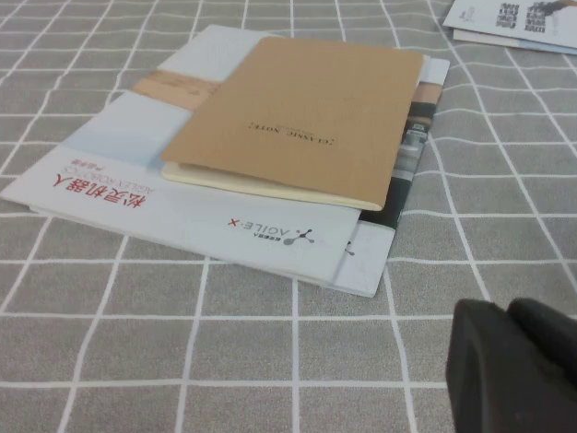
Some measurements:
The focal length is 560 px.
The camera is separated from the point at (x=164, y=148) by 382mm.
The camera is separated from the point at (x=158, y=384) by 249mm.
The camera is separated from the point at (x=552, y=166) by 374mm.
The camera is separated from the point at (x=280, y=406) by 240mm.
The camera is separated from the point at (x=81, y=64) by 491mm.
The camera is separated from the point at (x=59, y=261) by 309mm.
